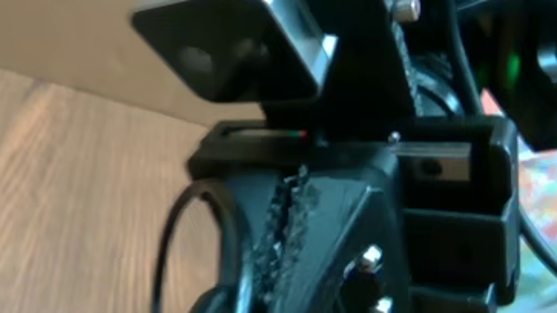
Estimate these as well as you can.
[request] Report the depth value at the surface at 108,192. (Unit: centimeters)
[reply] 65.5 cm
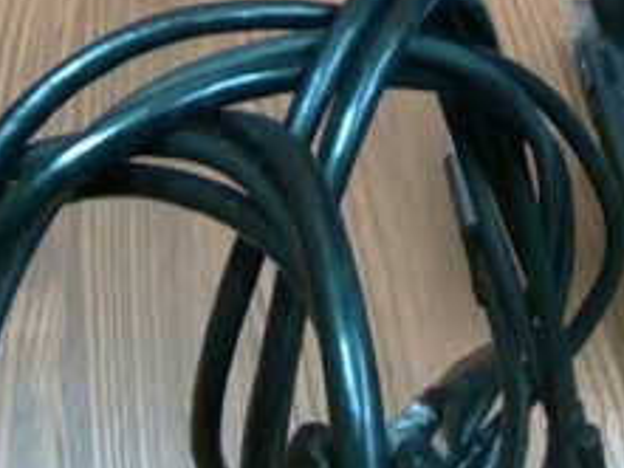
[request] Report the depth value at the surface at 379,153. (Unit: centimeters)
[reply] 51.2 cm
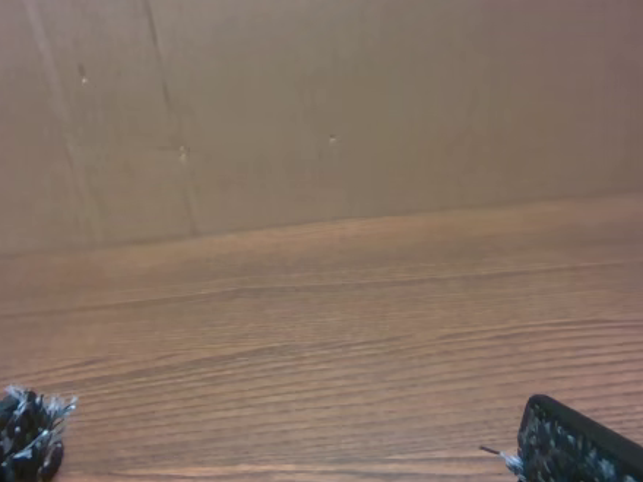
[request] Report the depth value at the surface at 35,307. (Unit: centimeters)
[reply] 50.7 cm
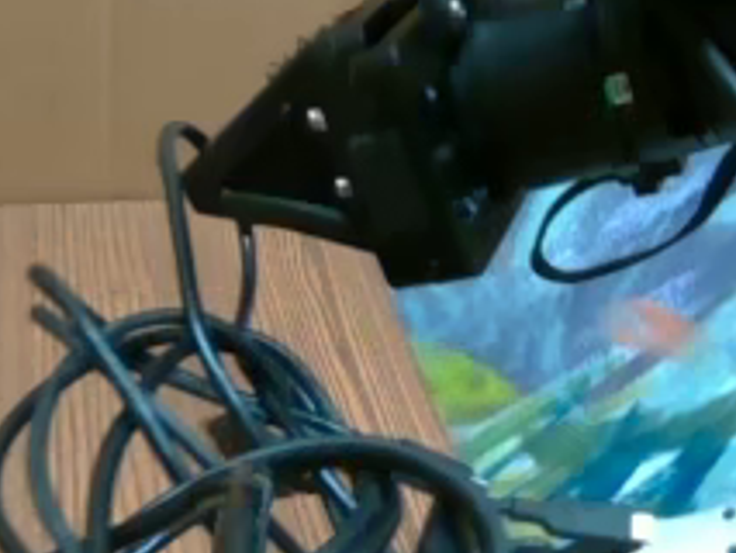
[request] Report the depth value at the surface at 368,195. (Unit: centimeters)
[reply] 29.5 cm
